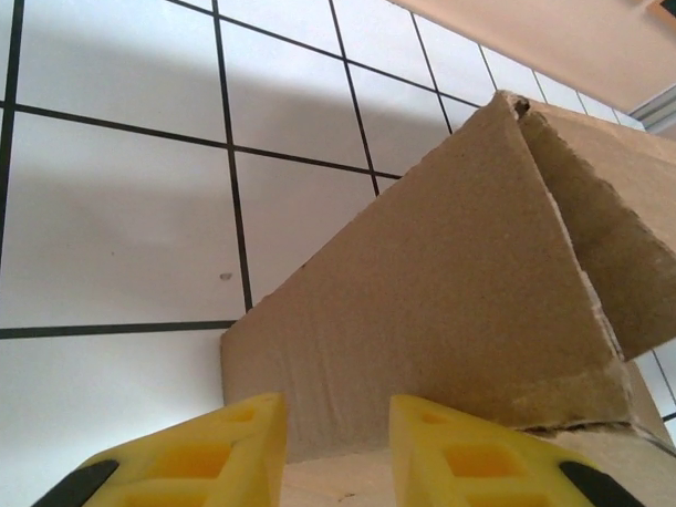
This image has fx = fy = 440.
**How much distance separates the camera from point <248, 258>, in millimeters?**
220 mm

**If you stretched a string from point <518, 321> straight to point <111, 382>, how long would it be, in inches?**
6.1 in

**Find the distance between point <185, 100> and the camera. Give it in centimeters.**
23.7 cm

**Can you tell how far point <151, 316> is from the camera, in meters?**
0.184 m

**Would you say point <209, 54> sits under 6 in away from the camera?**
no

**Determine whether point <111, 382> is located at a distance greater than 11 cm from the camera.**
yes

